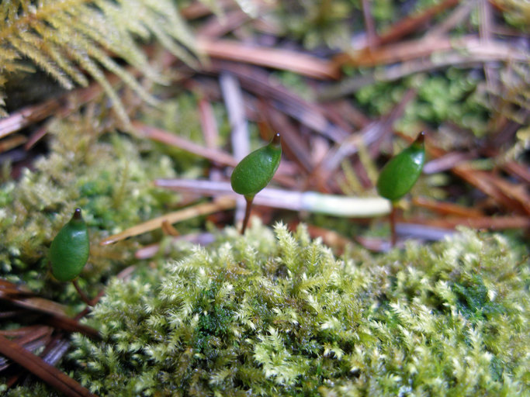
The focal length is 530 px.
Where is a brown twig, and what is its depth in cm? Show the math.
Position in the image: (268, 57)
Opposite edges: (197, 43), (337, 71)
Apparent size = sqrt((337 - 197)**2 + (71 - 43)**2) = 143 px
Real size ~ 1.7 cm
Depth = focal length * real size / apparent size = 530 * 1.7 / 143 = 6.3 cm
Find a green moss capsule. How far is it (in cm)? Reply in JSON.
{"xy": [70, 249], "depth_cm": 3.7}
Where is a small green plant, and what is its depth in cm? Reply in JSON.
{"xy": [401, 176], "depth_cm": 4.2}
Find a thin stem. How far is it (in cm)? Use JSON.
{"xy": [393, 226], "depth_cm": 4.8}
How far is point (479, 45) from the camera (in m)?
0.059
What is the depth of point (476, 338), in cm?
3.7
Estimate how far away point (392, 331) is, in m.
0.038
